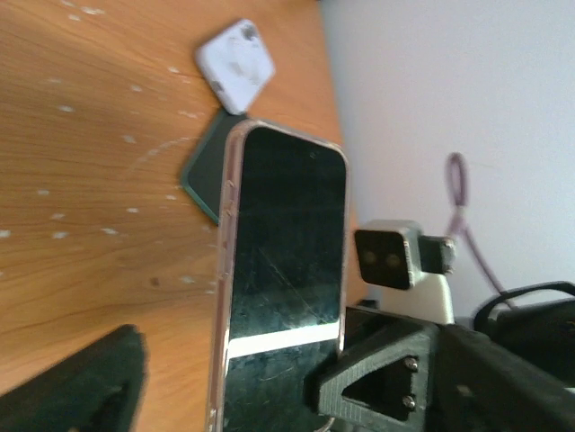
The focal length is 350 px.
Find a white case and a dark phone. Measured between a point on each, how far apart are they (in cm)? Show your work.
White case: at (234, 62), depth ~ 39.0 cm
Dark phone: at (200, 179), depth ~ 32.5 cm
Offset in the image plane ~ 13.9 cm
Depth offset = 39.0 - 32.5 = 6.5 cm
Straight-line distance = sqrt(offset in the image plane**2 + depth offset**2) = sqrt(13.9**2 + 6.5**2) = 15.3 cm
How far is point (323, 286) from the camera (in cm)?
17.9
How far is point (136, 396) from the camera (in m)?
0.091
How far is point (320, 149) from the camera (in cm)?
18.0
